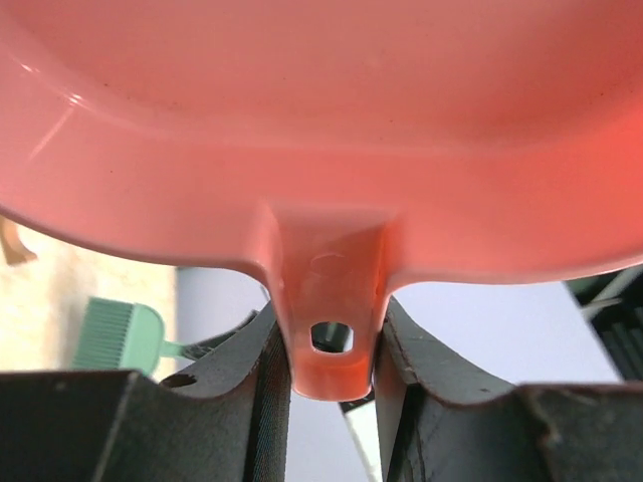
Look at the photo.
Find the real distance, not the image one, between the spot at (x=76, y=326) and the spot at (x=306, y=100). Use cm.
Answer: ~70.0 cm
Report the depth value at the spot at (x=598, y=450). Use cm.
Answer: ~3.0 cm
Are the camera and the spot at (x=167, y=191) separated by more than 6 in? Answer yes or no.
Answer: No
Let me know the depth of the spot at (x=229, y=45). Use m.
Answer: ~0.095 m
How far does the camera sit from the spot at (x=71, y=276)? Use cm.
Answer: ~69.0 cm
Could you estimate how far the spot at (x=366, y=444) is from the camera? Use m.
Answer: ~0.596 m
